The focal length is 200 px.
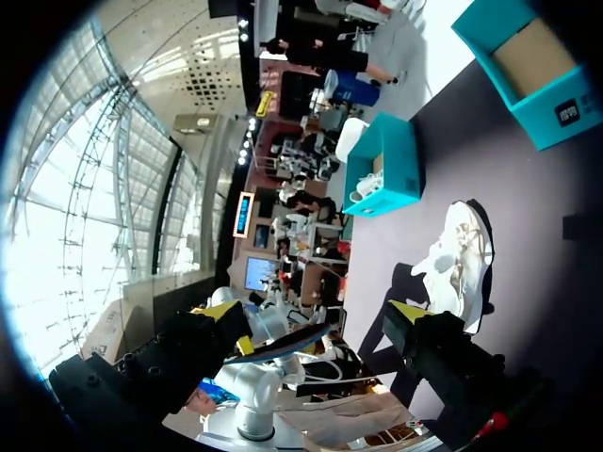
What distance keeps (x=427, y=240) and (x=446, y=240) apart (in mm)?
175

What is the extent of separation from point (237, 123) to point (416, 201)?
6.986 m

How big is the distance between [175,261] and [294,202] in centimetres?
454.7

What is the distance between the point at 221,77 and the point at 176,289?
21.287 ft

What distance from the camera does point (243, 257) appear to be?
668.8 cm

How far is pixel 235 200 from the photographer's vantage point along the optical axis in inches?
267.63

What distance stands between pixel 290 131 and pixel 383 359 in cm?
661.0

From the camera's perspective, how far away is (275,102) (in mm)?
5278

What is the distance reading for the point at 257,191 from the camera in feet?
22.915

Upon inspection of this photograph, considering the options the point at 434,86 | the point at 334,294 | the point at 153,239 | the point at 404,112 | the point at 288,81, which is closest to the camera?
the point at 434,86

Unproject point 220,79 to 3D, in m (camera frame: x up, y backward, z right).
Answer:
(4.496, -4.093, -2.779)

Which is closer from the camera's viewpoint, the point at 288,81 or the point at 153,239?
the point at 153,239

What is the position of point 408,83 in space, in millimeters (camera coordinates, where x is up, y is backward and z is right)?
(1853, -1761, 1168)

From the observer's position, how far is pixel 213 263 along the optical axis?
6498mm

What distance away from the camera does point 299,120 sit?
5.690 metres

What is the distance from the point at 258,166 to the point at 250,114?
6.555ft

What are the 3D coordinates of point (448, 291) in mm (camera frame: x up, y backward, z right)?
(-107, -284, 239)

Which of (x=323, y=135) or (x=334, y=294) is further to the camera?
(x=323, y=135)

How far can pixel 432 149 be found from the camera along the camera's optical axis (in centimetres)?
48.9

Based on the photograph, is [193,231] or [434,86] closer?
[434,86]

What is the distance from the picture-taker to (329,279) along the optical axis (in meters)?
2.694

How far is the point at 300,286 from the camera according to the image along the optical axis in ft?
9.954

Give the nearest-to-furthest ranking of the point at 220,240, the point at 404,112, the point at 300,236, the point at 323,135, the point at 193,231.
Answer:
1. the point at 404,112
2. the point at 300,236
3. the point at 323,135
4. the point at 193,231
5. the point at 220,240
